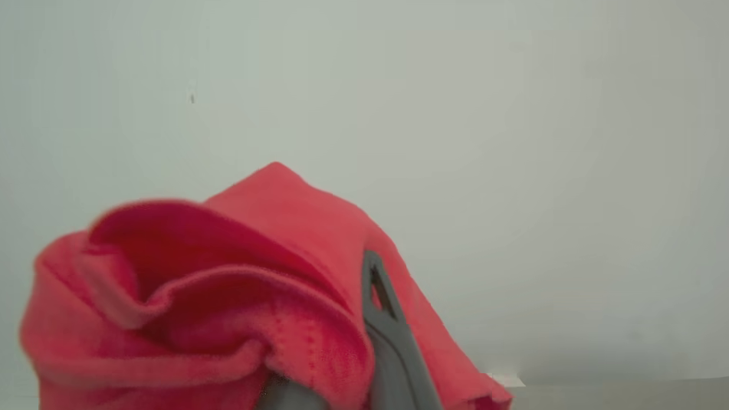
[request] Out of the surface at <233, 93> and the surface at <692, 113>, which is closer in?
[reply] the surface at <233, 93>
[request] What distance separates the surface at <349, 41> from the surface at <705, 371>?
[reply] 923 millimeters
[request] Please tell me the depth of the surface at <181, 41> as seen from the camera.
[reply] 440 millimeters
[request] Assess if the surface at <704, 16> is at a larger distance from the camera than the surface at <116, 36>. Yes or no?
[reply] yes
[request] Quick one: the surface at <349, 41> nearer the lens than the surface at <705, 371>? Yes or no?
[reply] yes
